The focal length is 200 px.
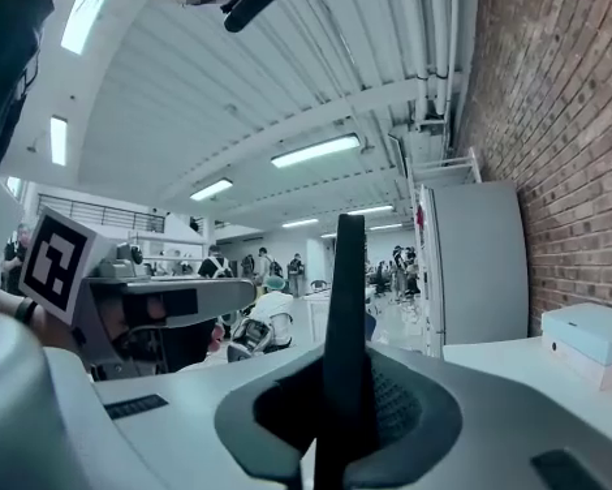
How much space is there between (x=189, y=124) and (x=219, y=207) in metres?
2.747

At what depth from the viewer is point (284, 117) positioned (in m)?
2.363

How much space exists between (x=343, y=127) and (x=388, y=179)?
6.021 ft

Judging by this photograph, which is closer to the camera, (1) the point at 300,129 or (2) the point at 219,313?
(2) the point at 219,313

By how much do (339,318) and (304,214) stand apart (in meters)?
4.573

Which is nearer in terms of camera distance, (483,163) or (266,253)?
(483,163)

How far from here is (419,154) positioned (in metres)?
2.482

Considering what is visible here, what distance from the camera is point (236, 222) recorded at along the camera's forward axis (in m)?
4.754

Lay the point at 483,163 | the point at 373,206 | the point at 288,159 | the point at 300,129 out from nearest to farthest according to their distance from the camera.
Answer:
the point at 483,163 < the point at 300,129 < the point at 288,159 < the point at 373,206

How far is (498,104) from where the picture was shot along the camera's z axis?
0.754 meters

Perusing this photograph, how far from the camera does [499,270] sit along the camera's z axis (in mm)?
759

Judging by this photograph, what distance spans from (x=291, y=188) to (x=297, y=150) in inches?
73.56

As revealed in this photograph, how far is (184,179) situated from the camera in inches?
146.76

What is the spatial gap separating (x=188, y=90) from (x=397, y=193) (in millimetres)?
4291

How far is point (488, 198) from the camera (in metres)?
0.809

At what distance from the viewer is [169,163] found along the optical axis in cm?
322.9

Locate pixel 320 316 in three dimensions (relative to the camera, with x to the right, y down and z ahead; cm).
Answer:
(15.0, 78.1, 209.2)

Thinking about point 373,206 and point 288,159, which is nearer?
point 288,159

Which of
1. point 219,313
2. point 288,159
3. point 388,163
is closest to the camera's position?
point 219,313

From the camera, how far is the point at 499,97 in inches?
27.74

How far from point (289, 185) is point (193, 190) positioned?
81.68 inches

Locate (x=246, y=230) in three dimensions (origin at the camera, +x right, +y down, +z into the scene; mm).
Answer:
(-1434, -354, 4741)

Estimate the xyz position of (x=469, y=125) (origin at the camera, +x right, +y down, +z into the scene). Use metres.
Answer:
(1.615, -1.235, 1.375)
